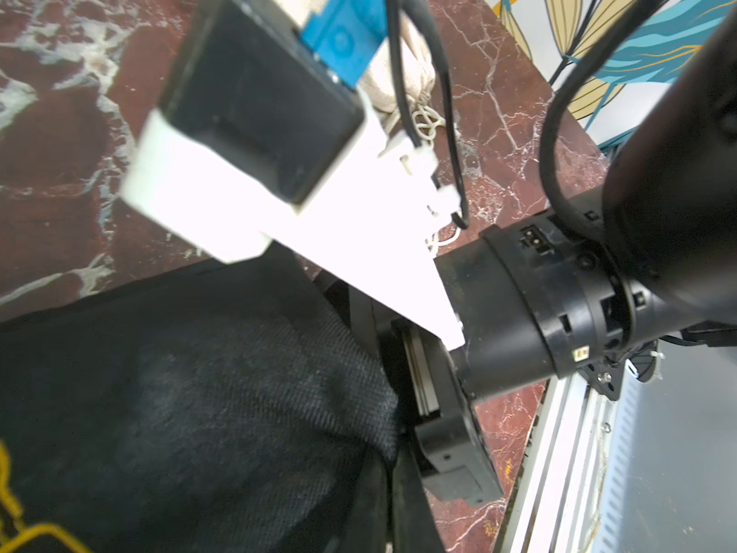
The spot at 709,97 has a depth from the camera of 2 inches.
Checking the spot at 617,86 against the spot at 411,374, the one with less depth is the spot at 411,374.
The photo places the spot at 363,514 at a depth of 3 inches.
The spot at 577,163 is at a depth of 17 inches.
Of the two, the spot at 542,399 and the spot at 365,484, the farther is the spot at 542,399.
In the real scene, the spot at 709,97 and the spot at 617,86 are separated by 23 inches, point to point.
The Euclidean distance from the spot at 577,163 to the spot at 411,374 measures 19 inches.
